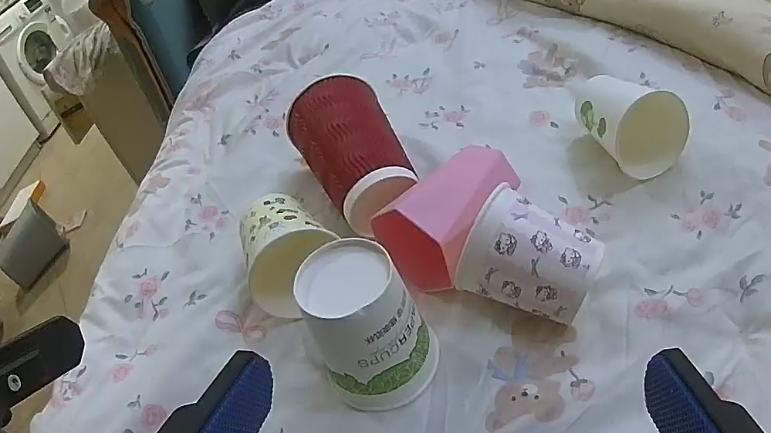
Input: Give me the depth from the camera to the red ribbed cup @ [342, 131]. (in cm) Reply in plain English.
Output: Seen from the camera, the red ribbed cup @ [342, 131] lies at a depth of 35 cm.
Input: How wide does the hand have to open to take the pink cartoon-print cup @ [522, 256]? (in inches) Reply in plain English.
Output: In reality, the pink cartoon-print cup @ [522, 256] is 3 in wide.
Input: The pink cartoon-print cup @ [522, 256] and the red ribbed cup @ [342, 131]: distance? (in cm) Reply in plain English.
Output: The straight-line distance between the pink cartoon-print cup @ [522, 256] and the red ribbed cup @ [342, 131] is 18 cm.
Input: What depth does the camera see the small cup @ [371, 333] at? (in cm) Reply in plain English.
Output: From the lens, the small cup @ [371, 333] is about 22 cm away.
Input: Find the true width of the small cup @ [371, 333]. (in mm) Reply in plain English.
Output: Measured across, the small cup @ [371, 333] comes to 55 mm.
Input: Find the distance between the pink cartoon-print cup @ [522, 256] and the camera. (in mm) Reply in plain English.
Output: From where the picture was taken, the pink cartoon-print cup @ [522, 256] is about 254 mm away.
